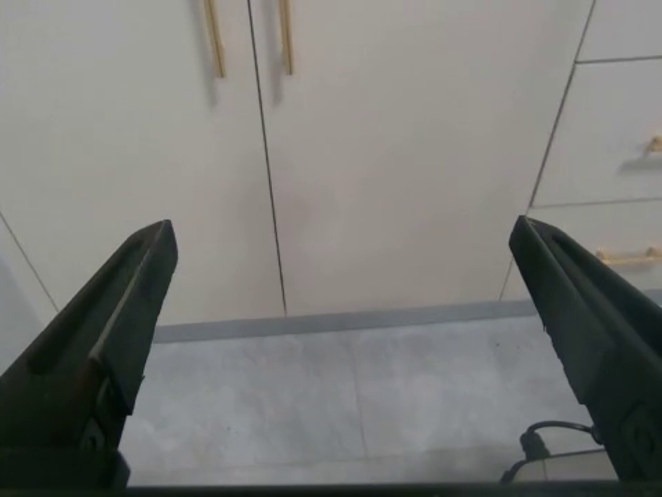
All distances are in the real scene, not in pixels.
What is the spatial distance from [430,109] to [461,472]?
1.815 feet

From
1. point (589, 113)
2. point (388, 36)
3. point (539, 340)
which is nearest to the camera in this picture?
point (388, 36)

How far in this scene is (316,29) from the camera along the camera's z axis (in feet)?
1.720

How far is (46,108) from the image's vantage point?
537 millimetres

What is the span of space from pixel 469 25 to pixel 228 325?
660 mm

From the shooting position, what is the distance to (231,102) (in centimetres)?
56.5

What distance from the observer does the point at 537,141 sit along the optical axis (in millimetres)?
657

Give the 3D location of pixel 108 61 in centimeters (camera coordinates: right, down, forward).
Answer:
(-25.9, -21.7, 51.3)

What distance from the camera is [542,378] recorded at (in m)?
0.850

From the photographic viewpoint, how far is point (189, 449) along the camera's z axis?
0.750 meters

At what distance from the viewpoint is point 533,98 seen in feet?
2.016

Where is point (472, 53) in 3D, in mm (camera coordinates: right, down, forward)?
(173, -241, 566)

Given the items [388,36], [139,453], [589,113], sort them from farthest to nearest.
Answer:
[139,453], [589,113], [388,36]

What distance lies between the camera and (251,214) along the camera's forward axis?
674mm

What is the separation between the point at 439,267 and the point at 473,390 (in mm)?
241

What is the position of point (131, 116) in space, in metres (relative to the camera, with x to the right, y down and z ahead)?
(-0.251, -0.166, 0.557)

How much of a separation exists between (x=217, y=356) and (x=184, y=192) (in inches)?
15.23

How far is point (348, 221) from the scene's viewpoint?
2.318 ft

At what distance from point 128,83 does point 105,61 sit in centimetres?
3.3

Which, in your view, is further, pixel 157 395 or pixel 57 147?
pixel 157 395

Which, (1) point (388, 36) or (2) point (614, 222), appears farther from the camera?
(2) point (614, 222)

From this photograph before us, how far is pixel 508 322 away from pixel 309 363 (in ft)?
1.393

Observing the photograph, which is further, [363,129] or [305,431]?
[305,431]
